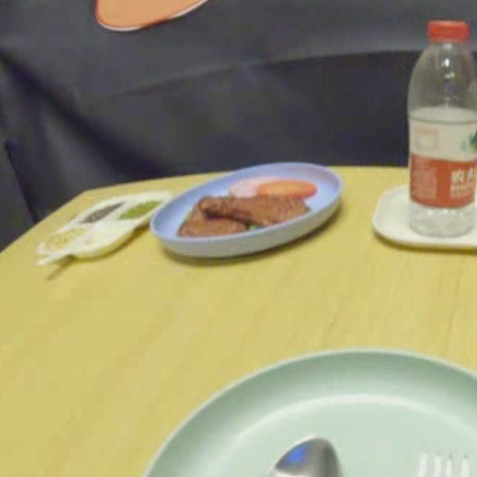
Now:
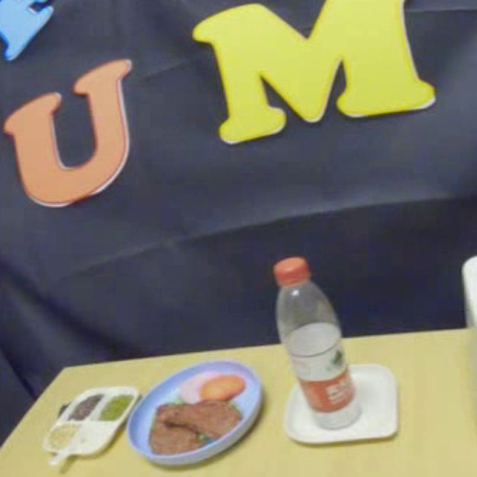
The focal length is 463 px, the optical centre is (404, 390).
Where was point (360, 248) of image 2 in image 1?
hidden
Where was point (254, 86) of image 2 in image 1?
out of view
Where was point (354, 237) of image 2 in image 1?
hidden
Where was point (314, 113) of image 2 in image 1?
out of view
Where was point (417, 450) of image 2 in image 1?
out of view
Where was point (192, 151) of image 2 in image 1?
out of view
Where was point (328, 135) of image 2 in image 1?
out of view
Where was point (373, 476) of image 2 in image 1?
out of view
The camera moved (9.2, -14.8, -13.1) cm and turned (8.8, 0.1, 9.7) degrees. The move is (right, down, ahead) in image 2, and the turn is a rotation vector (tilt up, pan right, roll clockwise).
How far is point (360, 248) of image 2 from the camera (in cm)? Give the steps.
Same point in image 1: hidden, so can't triangulate
Estimated depth ≈ 71.5 cm
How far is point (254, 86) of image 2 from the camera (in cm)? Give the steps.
Same point in image 1: out of view, so can't triangulate
Estimated depth ≈ 53.7 cm
